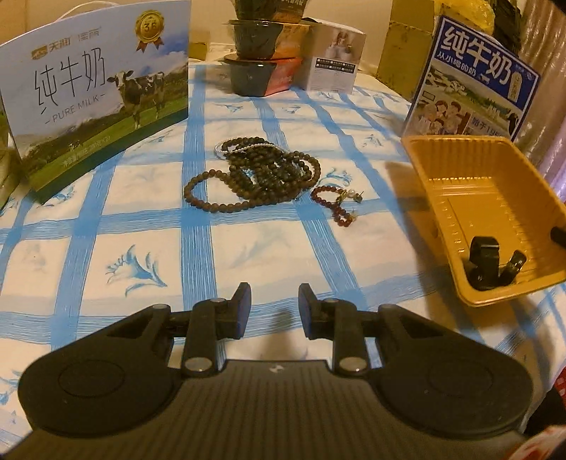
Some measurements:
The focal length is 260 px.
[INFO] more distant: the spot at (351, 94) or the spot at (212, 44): the spot at (212, 44)
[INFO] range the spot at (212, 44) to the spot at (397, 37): 0.715 m
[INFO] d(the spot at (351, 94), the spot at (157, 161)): 0.538 m
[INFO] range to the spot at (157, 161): 0.294 m
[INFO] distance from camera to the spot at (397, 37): 0.705 m
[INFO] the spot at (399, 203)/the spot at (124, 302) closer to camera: the spot at (124, 302)
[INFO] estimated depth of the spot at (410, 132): 0.452 m
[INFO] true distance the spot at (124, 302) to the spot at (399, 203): 0.315 m
